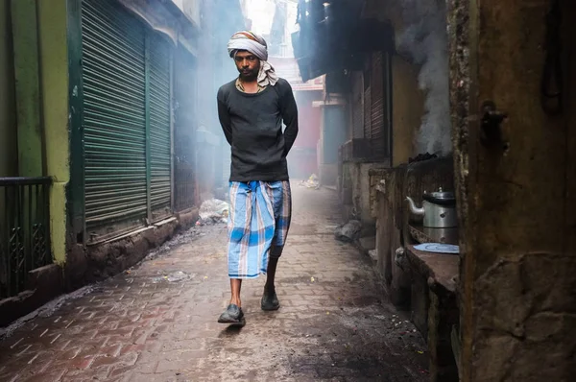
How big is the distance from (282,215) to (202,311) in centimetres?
117

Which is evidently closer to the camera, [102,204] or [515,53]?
[515,53]

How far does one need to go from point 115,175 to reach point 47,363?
3313mm

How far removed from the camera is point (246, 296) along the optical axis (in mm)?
4348

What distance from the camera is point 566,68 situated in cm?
147

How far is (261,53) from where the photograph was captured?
3561 millimetres

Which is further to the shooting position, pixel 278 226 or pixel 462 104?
pixel 278 226

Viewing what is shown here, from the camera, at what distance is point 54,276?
421 cm

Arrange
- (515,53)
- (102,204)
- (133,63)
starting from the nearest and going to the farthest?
(515,53), (102,204), (133,63)

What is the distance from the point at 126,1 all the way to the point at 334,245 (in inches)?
196

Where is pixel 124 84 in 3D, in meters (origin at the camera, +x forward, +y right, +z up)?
(6.06, -2.38, 1.54)

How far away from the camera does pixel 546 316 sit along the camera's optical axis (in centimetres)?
152

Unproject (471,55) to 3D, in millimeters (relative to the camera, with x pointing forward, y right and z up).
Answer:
(1522, 672, 497)

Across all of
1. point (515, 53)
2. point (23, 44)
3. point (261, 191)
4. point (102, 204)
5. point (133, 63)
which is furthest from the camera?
point (133, 63)

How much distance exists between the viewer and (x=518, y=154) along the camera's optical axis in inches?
58.7

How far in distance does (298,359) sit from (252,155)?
5.51ft

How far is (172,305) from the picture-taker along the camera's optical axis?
4047 millimetres

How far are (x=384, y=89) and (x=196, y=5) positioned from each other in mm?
5673

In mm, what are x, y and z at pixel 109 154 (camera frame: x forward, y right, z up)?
(5551, -2374, 493)

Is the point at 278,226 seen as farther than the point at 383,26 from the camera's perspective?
No

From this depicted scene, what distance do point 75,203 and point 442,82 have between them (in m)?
4.45

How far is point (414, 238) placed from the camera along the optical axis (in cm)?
340

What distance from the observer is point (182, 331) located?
3.37 m
